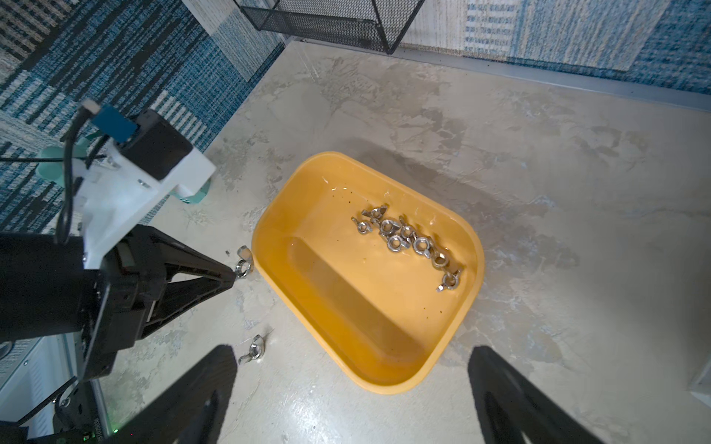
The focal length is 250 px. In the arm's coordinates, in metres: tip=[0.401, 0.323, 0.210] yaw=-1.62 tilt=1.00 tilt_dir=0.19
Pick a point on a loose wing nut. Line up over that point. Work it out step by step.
Loose wing nut: pixel (254, 349)
Spot straight below the gripper: (416, 362)
Offset right in the image ~ -0.210 m
Offset up in the image ~ 0.014 m
Image right, in the arm's axes = (cos(yaw), sin(yaw)) = (cos(-1.62), sin(-1.62)) = (-0.049, -0.999)
Image up, in the arm's axes = (-sin(yaw), cos(yaw)) = (0.999, -0.049)
Move = offset right * image right + offset up * image up = -0.210 * (-0.049, -0.999) + 0.014 * (0.999, -0.049) = (0.024, 0.209) m
Target = tip + move = (0.401, 0.323) + (0.024, 0.209) = (0.425, 0.532) m
Length of the move = sqrt(0.024**2 + 0.209**2) = 0.210 m
Already lined up (within 0.02 m)? 0.210 >= 0.02, so no
